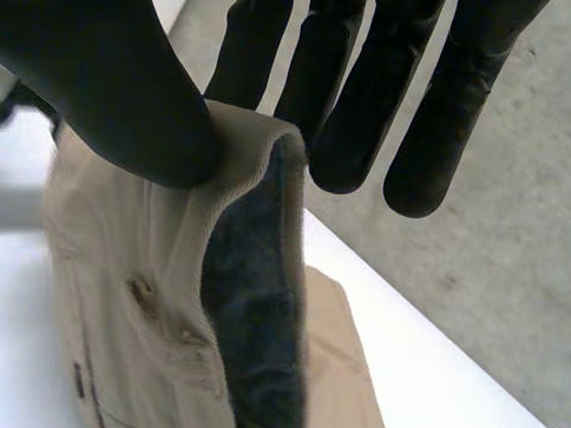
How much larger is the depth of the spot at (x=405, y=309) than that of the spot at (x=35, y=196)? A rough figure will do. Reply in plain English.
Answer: 0.34 m behind.
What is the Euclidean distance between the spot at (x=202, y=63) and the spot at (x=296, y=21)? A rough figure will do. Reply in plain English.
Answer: About 0.24 m, straight-line.
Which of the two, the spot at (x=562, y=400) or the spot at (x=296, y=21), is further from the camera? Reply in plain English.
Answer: The spot at (x=296, y=21) sits farther back.
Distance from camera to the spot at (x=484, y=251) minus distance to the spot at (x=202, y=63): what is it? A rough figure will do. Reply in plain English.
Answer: -0.25 m, approximately.
